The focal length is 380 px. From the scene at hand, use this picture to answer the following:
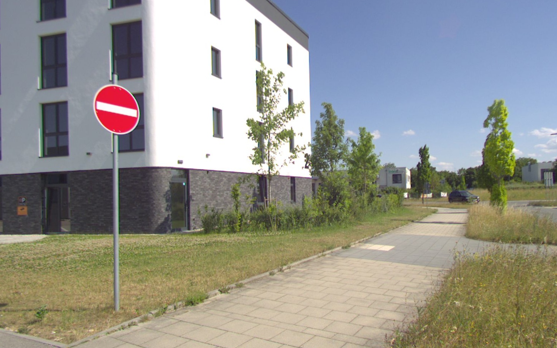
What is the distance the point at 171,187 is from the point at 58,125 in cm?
659

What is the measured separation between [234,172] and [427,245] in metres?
13.2

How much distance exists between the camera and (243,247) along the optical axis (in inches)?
398

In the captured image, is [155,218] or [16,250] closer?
[16,250]

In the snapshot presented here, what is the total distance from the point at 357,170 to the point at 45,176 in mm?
19412

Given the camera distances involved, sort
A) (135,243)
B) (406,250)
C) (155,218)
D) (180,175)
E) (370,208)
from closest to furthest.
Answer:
1. (406,250)
2. (135,243)
3. (155,218)
4. (180,175)
5. (370,208)

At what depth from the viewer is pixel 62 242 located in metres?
14.6

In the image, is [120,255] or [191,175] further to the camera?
[191,175]

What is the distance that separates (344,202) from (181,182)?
7669 millimetres

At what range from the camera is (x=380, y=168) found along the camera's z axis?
92.7ft

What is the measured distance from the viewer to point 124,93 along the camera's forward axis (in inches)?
201

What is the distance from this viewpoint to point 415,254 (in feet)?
29.8

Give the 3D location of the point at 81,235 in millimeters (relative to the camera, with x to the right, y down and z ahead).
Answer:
(-8952, 2752, 17781)

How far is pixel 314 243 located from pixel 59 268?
19.8 feet

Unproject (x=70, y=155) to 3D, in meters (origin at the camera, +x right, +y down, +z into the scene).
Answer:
(-9.63, -0.80, 18.29)

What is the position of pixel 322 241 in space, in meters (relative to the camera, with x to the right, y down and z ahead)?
(1.27, 1.90, 10.78)

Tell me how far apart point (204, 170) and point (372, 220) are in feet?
29.9

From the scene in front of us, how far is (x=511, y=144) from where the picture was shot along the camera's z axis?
1773 centimetres

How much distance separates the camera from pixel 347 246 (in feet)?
31.8

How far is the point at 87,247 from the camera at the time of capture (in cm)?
1166

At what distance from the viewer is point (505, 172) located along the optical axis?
17.7m

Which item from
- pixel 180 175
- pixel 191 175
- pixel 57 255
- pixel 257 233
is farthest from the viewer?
pixel 180 175

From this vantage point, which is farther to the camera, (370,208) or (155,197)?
(370,208)
